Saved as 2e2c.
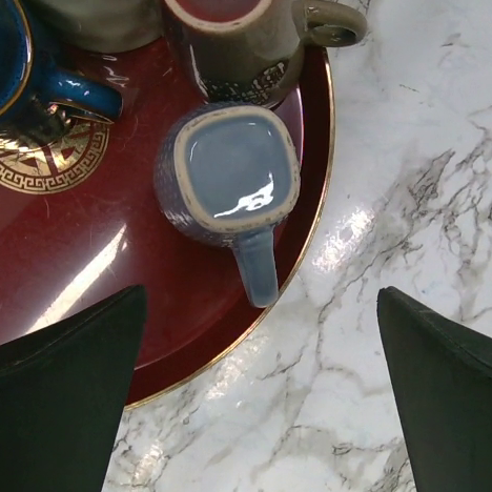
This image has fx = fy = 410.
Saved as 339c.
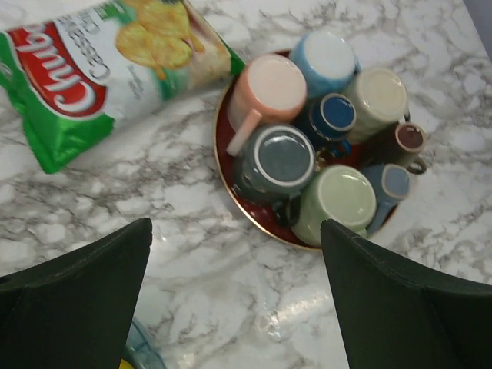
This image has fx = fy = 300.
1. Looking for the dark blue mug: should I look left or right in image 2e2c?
left
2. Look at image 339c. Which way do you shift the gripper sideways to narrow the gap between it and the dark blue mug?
right
